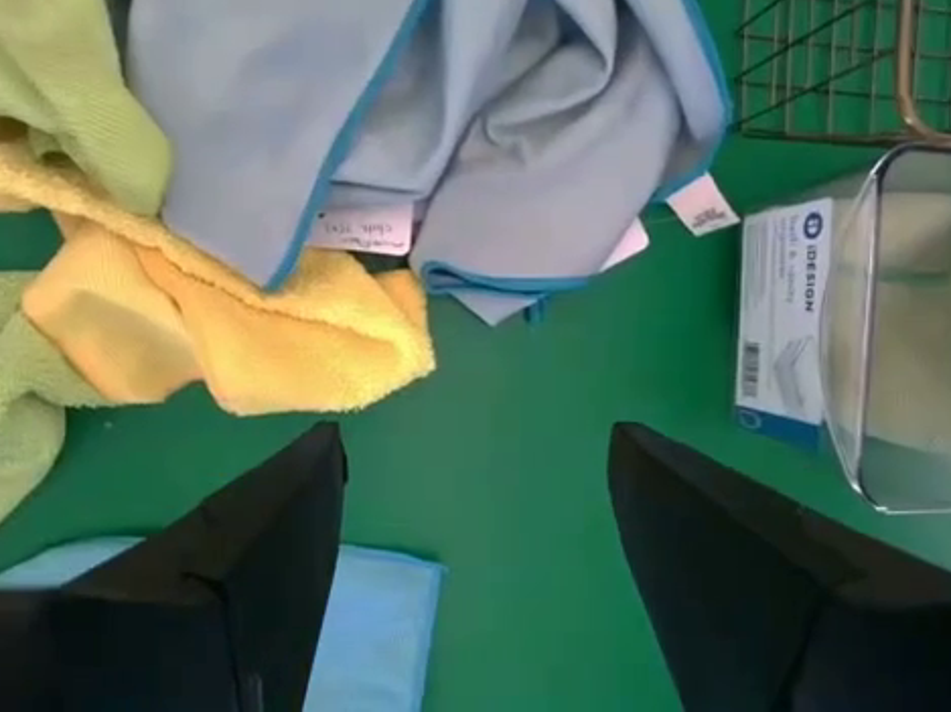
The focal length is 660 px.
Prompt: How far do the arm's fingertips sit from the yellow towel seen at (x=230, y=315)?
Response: 7.9 inches.

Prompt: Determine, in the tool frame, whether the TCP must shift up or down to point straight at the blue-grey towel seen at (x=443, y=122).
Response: Up.

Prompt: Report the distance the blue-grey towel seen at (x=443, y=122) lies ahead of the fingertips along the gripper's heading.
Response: 7.9 inches.

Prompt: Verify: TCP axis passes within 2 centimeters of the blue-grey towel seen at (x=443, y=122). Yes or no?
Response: No.

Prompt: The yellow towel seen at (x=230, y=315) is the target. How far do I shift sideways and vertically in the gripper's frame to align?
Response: 3.7 inches to the left; 1.2 inches down.

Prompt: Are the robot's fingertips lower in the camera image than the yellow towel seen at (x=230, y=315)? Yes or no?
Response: Yes.

